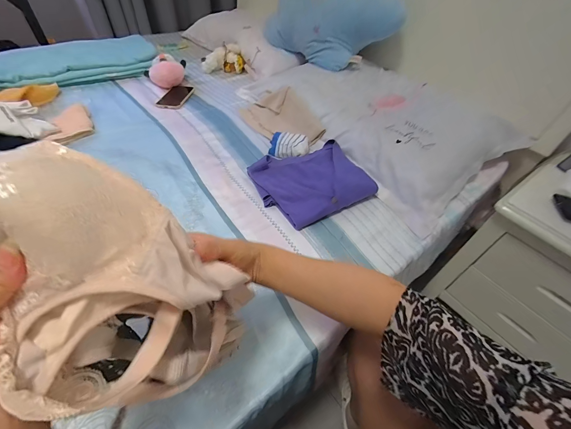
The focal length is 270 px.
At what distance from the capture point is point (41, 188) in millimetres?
177

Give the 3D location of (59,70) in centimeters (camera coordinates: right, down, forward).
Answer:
(-71.7, -45.7, 86.2)

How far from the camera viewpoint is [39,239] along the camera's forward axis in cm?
17.5

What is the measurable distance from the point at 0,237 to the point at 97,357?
106mm

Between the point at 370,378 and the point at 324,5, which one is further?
the point at 324,5

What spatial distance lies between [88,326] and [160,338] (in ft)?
0.166

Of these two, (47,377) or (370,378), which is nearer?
(47,377)

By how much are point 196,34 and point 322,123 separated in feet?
2.790

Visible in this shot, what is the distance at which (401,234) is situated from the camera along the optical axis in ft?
1.876

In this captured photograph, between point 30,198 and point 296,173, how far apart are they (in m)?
0.499

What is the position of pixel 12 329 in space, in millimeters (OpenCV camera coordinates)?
(-176, 74, 174)

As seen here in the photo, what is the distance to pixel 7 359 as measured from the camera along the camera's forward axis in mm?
167

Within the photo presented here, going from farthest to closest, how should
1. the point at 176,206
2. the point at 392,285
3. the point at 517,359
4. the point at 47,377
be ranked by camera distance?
1. the point at 176,206
2. the point at 392,285
3. the point at 517,359
4. the point at 47,377

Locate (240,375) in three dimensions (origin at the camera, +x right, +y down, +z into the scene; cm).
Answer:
(-6.5, 23.1, 39.0)

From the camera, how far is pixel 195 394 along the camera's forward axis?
1.216 feet

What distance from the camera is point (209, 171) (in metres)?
0.656

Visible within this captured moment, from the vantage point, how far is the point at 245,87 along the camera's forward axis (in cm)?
94.0

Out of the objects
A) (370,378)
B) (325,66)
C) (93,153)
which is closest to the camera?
(370,378)

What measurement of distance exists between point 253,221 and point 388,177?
0.327 m

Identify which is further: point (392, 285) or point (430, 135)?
point (430, 135)

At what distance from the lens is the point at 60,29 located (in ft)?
5.686

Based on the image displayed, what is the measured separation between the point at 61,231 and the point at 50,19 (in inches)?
92.16

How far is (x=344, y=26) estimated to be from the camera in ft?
2.602
